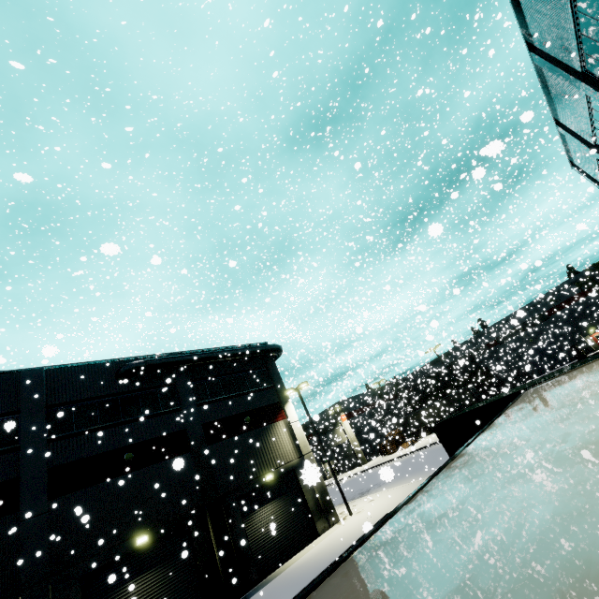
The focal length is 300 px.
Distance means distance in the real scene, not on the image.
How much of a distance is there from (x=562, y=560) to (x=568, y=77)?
18.2m

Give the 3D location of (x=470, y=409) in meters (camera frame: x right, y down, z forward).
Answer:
(7.62, 4.91, 13.37)

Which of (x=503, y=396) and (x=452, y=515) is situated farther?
(x=503, y=396)

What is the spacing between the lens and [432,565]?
1560 millimetres

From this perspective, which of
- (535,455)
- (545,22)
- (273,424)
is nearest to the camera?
(535,455)

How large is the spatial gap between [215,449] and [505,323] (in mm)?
55962

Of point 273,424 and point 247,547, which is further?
point 273,424

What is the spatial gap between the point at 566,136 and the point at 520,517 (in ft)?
85.1

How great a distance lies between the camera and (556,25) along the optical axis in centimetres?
1058

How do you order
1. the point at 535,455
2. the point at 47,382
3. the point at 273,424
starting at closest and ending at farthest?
the point at 535,455, the point at 47,382, the point at 273,424

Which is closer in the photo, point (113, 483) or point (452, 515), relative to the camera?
point (452, 515)

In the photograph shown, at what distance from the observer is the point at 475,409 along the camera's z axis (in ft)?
41.9

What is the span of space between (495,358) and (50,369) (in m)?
64.7

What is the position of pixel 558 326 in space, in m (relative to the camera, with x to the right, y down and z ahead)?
(42.93, 4.43, 49.69)

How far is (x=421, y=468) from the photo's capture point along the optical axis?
2700cm

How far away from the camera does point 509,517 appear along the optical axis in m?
1.66

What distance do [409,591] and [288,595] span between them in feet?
54.6

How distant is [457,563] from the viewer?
147cm

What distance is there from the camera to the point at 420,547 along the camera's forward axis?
183 centimetres

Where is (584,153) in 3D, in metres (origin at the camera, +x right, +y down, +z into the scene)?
(18.87, -9.70, 19.83)

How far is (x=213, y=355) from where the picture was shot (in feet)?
74.7

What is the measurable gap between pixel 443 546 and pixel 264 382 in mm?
24945

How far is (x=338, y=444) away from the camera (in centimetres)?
5547
